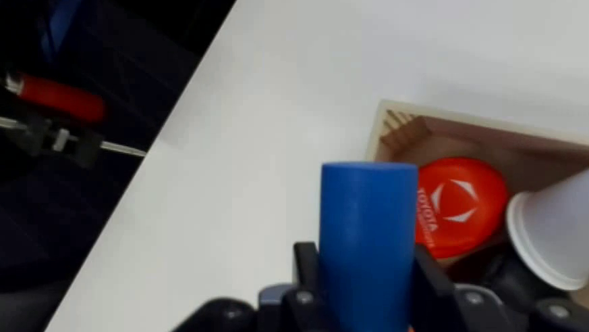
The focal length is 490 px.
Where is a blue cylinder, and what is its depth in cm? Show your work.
Pixel: (368, 189)
Edge pixels: (319, 262), (410, 266)
Size in the image = √((410 − 319)² + (266 − 262)²) = 91 px
Physical size ≈ 2.8 cm
Distance from the camera = focal length × physical size / size in the image = 490 × 2.8 / 91 = 15.1 cm
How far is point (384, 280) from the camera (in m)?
0.15
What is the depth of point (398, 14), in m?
0.29
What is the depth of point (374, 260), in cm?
14.7
